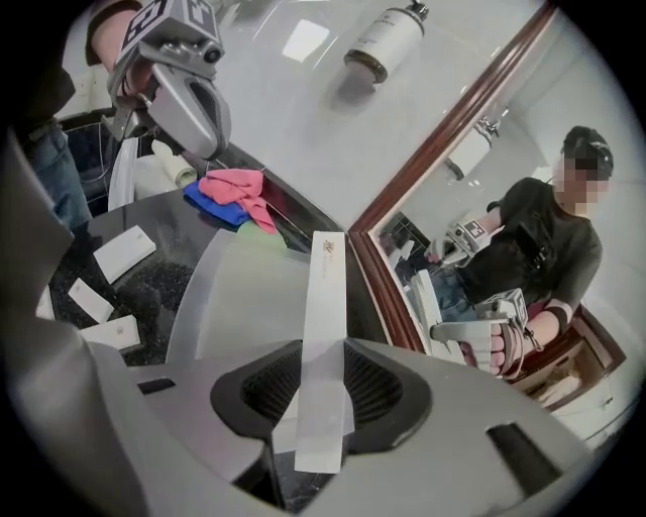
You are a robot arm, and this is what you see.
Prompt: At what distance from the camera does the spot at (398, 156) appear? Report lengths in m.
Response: 0.184

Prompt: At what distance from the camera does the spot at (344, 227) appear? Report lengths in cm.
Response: 27.5

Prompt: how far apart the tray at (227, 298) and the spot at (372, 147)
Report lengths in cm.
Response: 28.4

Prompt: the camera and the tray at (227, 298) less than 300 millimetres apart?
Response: yes

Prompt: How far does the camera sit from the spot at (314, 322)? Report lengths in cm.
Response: 11.3

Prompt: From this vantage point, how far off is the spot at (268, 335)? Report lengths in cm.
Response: 15.1

